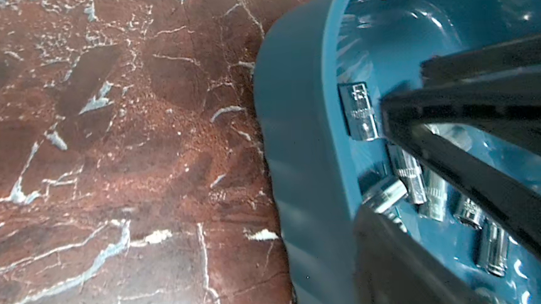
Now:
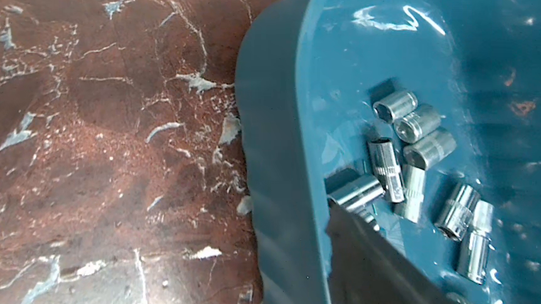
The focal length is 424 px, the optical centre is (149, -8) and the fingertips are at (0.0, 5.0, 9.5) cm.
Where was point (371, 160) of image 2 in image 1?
[391, 162]
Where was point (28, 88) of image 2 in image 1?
[107, 58]
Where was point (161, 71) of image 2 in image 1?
[225, 56]
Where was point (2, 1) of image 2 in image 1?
out of view
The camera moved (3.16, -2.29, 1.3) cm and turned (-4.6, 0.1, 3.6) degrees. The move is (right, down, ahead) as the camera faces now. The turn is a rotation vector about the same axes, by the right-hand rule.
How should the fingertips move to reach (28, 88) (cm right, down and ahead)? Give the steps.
Same point in image 1: (107, 58)
Lens distortion: small
Without the rotation = (107, 58) rotated by (4.6, -0.1, -3.6) degrees = (110, 26)
Parallax in x = 110 - 28 = 82 px
Pixels from centre = 110 - 149 = -39 px
Depth = (focal length · move right - pixels from centre · move ahead) / parallax = (424 · 3.16 - (-39) · 1.3) / 82 = (1339.84 - (-50.7)) / 82 = 1390.54 / 82 = 17.0 cm
Right of the camera ≈ -4.9 cm
Down from the camera ≈ 3.6 cm
From the fingertips = (right, down, depth) - fingertips = (-4.9, 3.6, 17.0) - (0.0, 5.0, 9.5) = (-4.9, -1.4, 7.5) cm
Between the fingers? no
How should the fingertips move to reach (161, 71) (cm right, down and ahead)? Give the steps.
Same point in image 1: (225, 56)
Lens distortion: small
Without the rotation = (225, 56) rotated by (4.6, -0.1, -3.6) degrees = (226, 17)
Parallax in x = 226 - 161 = 65 px
Pixels from centre = 226 - 149 = 77 px
Depth = (focal length · move right - pixels from centre · move ahead) / parallax = (424 · 3.16 - 77 · 1.3) / 65 = (1339.84 - 100.1) / 65 = 1239.74 / 65 = 19.1 cm
Right of the camera ≈ 0.5 cm
Down from the camera ≈ 3.3 cm
From the fingertips = (right, down, depth) - fingertips = (0.5, 3.3, 19.1) - (0.0, 5.0, 9.5) = (0.5, -1.7, 9.6) cm
Between the fingers? no
